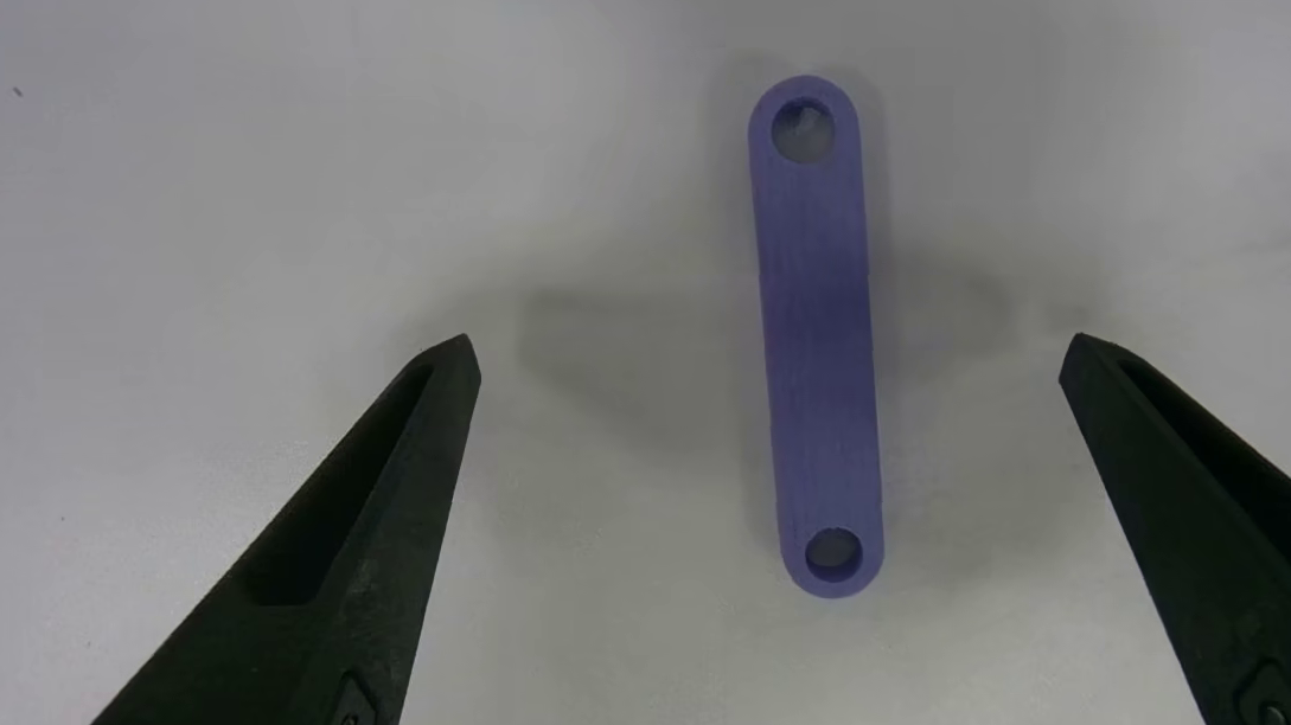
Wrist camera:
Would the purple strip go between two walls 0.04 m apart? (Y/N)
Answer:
Y.
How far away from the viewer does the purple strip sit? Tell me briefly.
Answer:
Roughly 0.128 m.
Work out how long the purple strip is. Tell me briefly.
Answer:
I'd put the purple strip at 0.088 m.
